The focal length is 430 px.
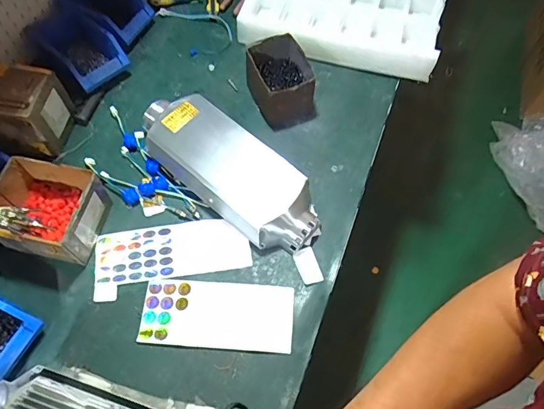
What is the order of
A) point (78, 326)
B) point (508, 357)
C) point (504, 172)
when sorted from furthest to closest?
point (504, 172) → point (78, 326) → point (508, 357)

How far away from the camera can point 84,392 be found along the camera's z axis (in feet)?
1.788

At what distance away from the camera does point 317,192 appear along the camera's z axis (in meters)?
0.815

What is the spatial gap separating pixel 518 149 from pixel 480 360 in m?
1.531

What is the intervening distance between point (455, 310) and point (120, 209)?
0.600m

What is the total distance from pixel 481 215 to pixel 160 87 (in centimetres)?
135.6

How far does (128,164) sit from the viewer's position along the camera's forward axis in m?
0.831

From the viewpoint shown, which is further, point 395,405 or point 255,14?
point 255,14

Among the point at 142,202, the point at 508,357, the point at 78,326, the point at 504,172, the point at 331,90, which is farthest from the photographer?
the point at 504,172

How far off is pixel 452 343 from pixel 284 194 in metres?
0.437

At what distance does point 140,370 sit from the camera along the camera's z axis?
2.171 feet

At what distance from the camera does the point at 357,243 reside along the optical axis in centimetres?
173.5

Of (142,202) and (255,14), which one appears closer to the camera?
(142,202)

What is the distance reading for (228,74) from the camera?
928 millimetres

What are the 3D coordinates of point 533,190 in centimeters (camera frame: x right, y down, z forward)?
(100.6, -5.2, 166.2)

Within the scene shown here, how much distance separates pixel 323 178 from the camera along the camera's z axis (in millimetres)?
829

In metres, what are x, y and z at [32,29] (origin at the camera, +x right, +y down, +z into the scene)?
(-0.486, -0.354, 0.876)

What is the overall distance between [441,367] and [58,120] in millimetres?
759

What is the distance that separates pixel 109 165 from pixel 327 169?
16.53 inches

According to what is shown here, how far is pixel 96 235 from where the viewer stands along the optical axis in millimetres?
760

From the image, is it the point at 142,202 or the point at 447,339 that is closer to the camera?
the point at 447,339

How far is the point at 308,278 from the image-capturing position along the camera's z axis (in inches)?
29.30

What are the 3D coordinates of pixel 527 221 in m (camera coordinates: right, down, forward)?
(0.984, 0.067, 1.664)
